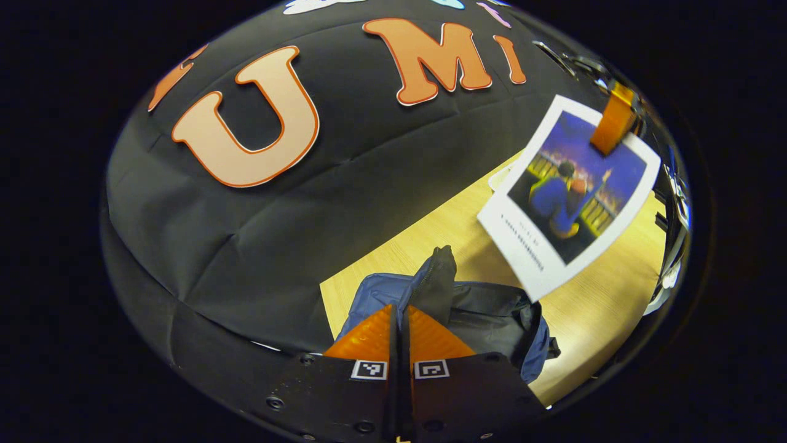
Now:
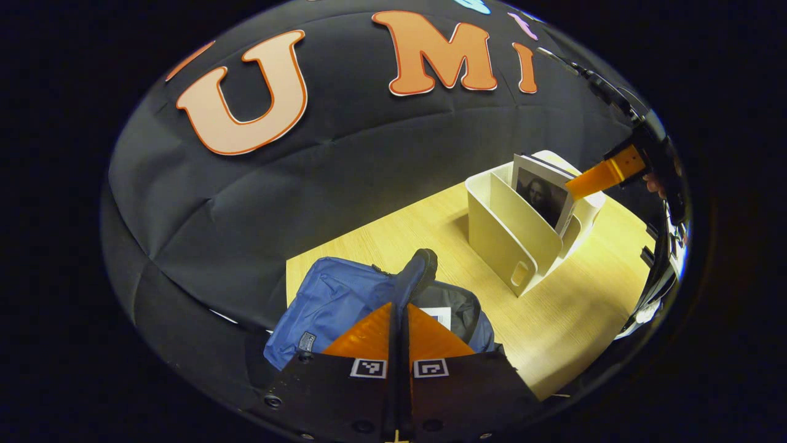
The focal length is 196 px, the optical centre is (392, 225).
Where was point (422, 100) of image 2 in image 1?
[430, 107]
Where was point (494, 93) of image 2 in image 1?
[491, 89]
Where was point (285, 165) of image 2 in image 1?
[307, 190]
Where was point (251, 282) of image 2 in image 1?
[288, 309]
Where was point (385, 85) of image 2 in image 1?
[393, 97]
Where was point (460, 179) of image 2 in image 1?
[475, 179]
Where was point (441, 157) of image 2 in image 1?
[454, 160]
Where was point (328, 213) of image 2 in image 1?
[356, 231]
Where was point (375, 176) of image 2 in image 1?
[397, 189]
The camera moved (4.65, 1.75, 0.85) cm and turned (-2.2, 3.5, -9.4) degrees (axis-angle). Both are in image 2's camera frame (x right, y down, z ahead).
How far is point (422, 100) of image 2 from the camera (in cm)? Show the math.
In image 1: (430, 107)
Lens distortion: too large to triangulate
Estimated depth ≈ 37.6 cm
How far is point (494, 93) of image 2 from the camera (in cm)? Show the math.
In image 1: (491, 89)
Lens distortion: too large to triangulate
Estimated depth ≈ 40.8 cm
